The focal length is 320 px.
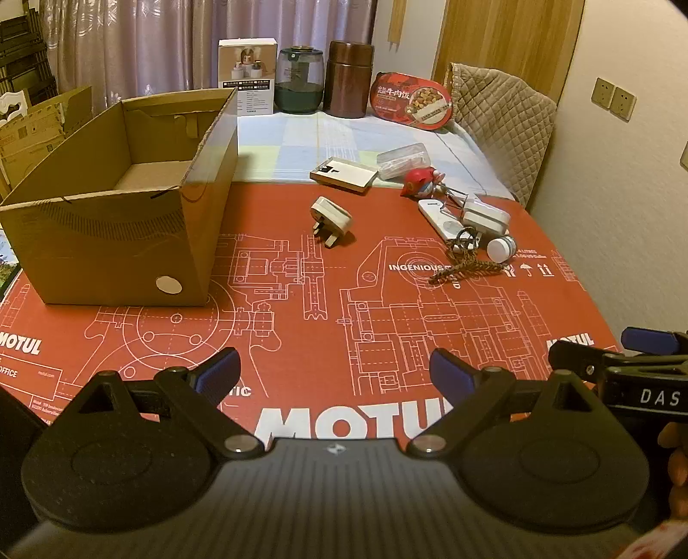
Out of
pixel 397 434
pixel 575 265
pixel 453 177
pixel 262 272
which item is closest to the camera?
pixel 397 434

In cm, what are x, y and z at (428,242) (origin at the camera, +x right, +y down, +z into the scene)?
(11.8, -3.9, 40.0)

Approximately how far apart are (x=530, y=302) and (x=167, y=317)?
0.40 metres

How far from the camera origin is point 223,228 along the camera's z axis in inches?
14.81

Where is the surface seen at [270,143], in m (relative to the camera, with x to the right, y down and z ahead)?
(-0.126, -0.246, 0.567)

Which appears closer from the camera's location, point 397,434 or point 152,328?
point 397,434

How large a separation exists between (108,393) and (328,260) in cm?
29.4

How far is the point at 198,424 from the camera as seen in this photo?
0.06 m

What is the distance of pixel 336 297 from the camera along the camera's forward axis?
0.32 m

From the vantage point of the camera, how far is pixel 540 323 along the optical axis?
31.7cm

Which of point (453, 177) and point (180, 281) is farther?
point (453, 177)

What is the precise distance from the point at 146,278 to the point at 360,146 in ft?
1.59

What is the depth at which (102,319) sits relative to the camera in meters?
0.26

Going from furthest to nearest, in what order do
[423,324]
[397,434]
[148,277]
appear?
[423,324], [148,277], [397,434]

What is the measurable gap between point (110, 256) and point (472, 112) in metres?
0.91

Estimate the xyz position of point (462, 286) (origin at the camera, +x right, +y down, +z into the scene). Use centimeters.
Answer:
(14.5, 1.6, 34.8)

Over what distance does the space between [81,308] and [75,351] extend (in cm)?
5.7

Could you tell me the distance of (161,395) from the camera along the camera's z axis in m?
0.08

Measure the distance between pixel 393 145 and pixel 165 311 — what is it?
0.54 meters

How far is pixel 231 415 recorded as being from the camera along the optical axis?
0.712 ft

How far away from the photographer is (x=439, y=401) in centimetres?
24.4

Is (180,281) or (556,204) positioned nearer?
(180,281)

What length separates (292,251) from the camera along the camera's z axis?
0.36 m
